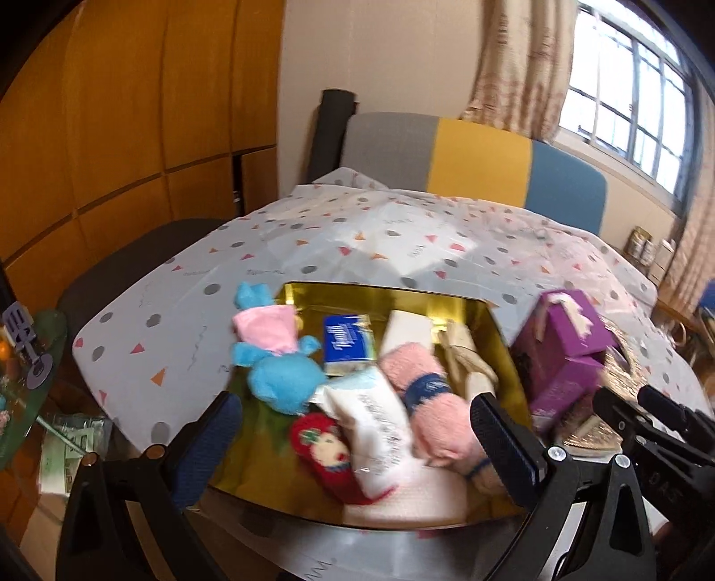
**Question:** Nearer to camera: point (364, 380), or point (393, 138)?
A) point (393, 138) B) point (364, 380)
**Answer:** B

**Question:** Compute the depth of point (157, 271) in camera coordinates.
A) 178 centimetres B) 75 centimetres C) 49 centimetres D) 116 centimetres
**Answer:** C

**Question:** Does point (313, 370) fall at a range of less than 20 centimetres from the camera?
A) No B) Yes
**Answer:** A

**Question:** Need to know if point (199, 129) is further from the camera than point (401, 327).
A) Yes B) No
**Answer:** A

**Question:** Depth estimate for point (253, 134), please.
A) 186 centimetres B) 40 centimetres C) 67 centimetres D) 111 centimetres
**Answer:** D

